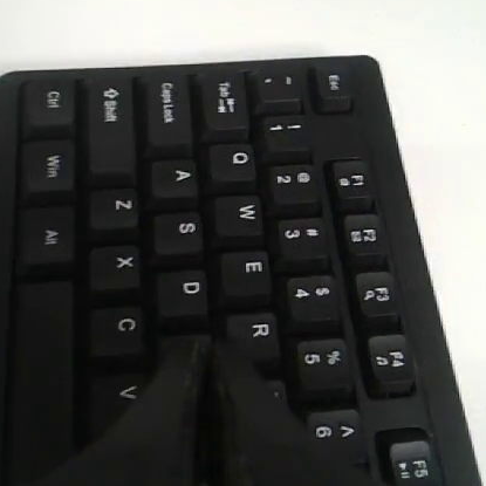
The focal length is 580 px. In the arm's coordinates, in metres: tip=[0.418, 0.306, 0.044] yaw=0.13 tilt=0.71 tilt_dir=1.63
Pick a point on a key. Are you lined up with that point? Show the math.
Key: at (111, 162)
Where the gripper would land, going straight down: (187, 426)
Error right in the image ≈ -0.026 m
Error up in the image ≈ 0.077 m
Image right, in the arm's axes = (cos(yaw), sin(yaw)) = (cos(0.13), sin(0.13)) = (0.992, 0.130)
Image up, in the arm's axes = (-sin(yaw), cos(yaw)) = (-0.130, 0.992)
Move = error right * image right + error up * image up = -0.026 * (0.992, 0.130) + 0.077 * (-0.130, 0.992) = (-0.036, 0.073) m
Target = tip + move = (0.418, 0.306) + (-0.036, 0.073) = (0.382, 0.379) m
Distance to move = sqrt((-0.036)^2 + 0.073^2) = 0.081 m
Lined up (within 0.02 m)? 0.081 >= 0.02, so no
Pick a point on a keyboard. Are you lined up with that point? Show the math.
Keyboard: at (148, 205)
Where the gripper would land, going straight down: (187, 426)
Error right in the image ≈ -0.015 m
Error up in the image ≈ 0.063 m
Image right, in the arm's axes = (cos(yaw), sin(yaw)) = (cos(0.13), sin(0.13)) = (0.992, 0.130)
Image up, in the arm's axes = (-sin(yaw), cos(yaw)) = (-0.130, 0.992)
Move = error right * image right + error up * image up = -0.015 * (0.992, 0.130) + 0.063 * (-0.130, 0.992) = (-0.023, 0.061) m
Target = tip + move = (0.418, 0.306) + (-0.023, 0.061) = (0.395, 0.367) m
Distance to move = sqrt((-0.023)^2 + 0.061^2) = 0.065 m
Lined up (within 0.02 m)? 0.065 >= 0.02, so no
